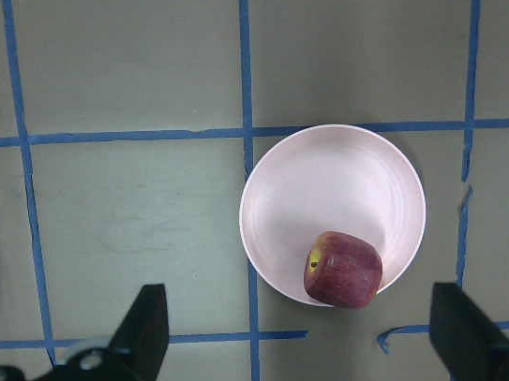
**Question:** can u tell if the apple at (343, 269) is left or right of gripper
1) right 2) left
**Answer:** 1

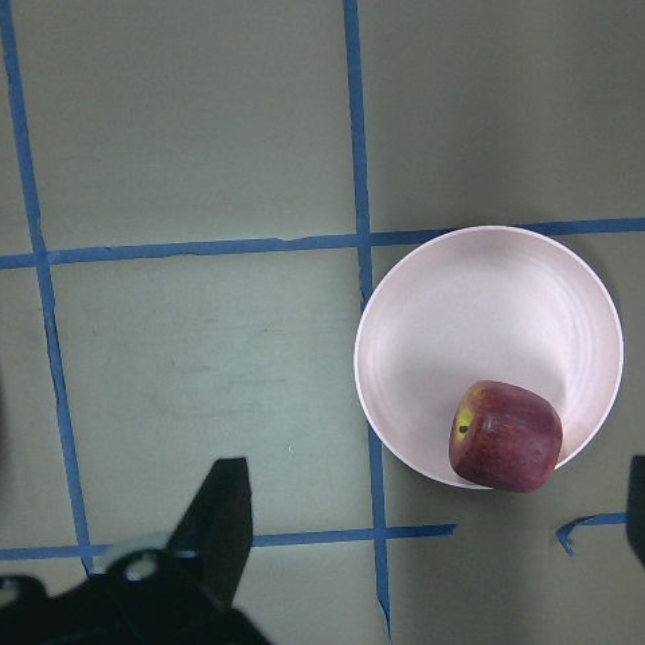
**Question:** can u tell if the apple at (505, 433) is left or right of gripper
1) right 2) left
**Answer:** 1

